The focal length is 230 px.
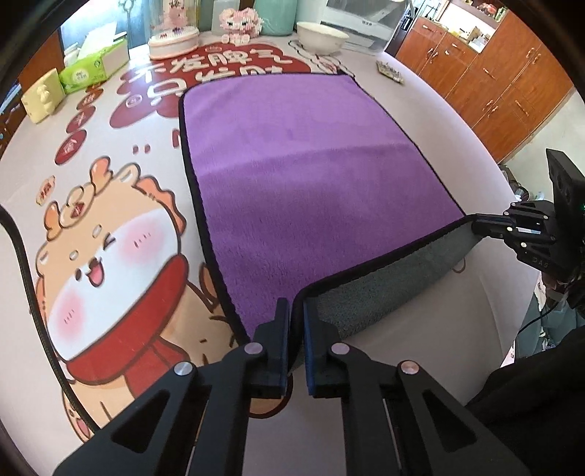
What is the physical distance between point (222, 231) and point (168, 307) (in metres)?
0.07

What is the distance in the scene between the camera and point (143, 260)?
14.1 cm

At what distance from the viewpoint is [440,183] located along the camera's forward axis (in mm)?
243

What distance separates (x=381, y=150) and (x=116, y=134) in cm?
31.5

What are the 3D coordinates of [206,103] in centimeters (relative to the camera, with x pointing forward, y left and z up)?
(20.8, 9.8, 16.8)

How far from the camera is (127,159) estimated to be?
0.547 ft

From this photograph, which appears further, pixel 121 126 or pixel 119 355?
pixel 121 126

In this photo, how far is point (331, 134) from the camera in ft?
0.73

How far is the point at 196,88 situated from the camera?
0.22m

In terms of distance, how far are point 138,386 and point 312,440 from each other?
130 millimetres

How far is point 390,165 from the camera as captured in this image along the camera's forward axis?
0.23 metres

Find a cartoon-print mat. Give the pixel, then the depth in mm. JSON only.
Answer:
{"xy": [110, 238], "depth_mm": 139}

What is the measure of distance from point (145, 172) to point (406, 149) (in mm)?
306

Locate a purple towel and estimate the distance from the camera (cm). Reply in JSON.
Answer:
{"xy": [293, 157], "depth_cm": 19.8}

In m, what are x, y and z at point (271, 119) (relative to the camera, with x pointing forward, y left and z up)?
(0.214, 0.021, 0.138)

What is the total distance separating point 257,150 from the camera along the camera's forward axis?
0.19 meters

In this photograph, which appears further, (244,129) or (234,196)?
(244,129)

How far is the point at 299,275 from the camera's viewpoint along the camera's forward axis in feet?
0.52

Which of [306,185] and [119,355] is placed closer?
[119,355]
